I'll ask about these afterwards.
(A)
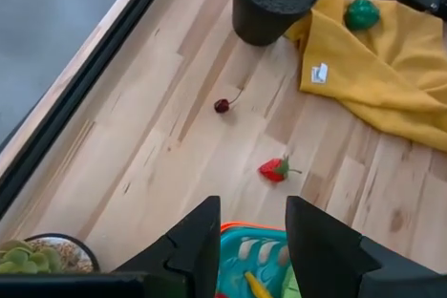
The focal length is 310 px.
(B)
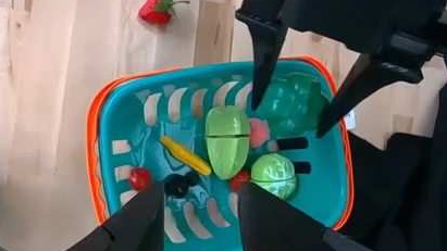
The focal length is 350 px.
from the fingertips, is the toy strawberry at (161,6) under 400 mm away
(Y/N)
Y
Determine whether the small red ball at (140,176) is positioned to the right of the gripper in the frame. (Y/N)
N
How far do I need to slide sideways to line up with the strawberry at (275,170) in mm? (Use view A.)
right by 48
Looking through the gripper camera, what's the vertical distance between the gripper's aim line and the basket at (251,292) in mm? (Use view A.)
down by 234
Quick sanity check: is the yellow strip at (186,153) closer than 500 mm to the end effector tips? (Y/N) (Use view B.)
Y
